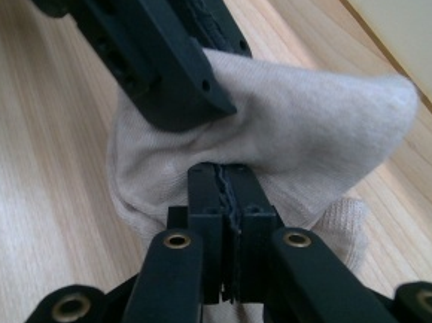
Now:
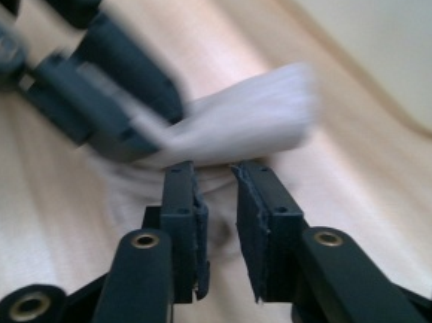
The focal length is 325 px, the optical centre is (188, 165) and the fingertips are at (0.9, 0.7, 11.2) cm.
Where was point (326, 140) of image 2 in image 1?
[386, 169]
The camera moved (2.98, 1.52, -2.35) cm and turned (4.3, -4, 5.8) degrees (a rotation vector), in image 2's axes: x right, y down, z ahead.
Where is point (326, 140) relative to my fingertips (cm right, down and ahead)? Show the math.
In image 1: (386, 169)
Lens distortion: small
With the camera's turn undone = (386, 169) rotated by (-4.3, 4, -5.8) degrees = (419, 172)
Parallax in x = 419 − 326 = 93 px
Pixels from centre = 419 − 188 = 231 px
Depth = (focal length × move right − pixels from centre × move ahead) ÷ parallax = (325 × 2.98 − 231 × (-2.35)) ÷ 93 = (968.5 − (-542.85)) ÷ 93 = 1511.35 ÷ 93 = 16.3 cm
Right of the camera = (x − centre x) × depth ÷ focal length = (326 − 188) × 16.3 ÷ 325 = 6.9 cm
Down from the camera = (y − centre y) × depth ÷ focal length = (140 − 165) × 16.3 ÷ 325 = -1.3 cm
From the fingertips = (right, down, depth) − fingertips = (6.9, -1.3, 16.3) − (0.9, 0.7, 11.2) = (6.0, -2.0, 5.1) cm
Between the fingers? no
